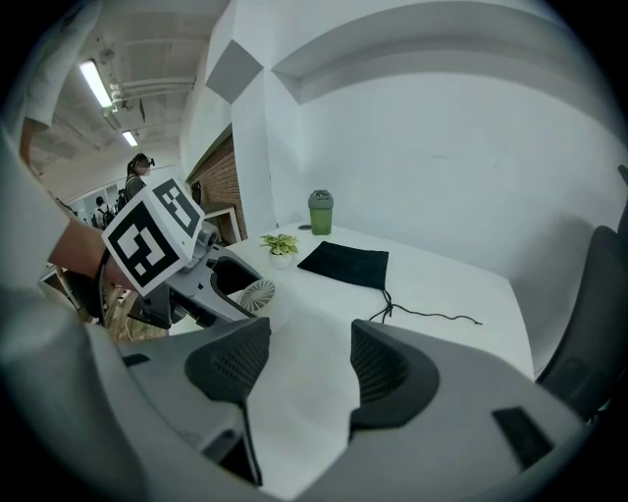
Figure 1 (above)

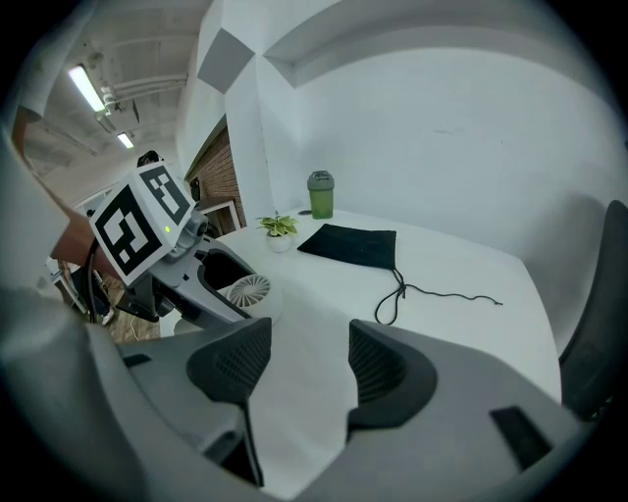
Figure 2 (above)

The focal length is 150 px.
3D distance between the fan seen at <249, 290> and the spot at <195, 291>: 0.069 m.
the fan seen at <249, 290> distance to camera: 0.170 m.
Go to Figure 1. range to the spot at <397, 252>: 0.394 m.
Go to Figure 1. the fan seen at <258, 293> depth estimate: 0.187 m.
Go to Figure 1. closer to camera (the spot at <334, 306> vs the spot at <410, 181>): The spot at <334, 306>.
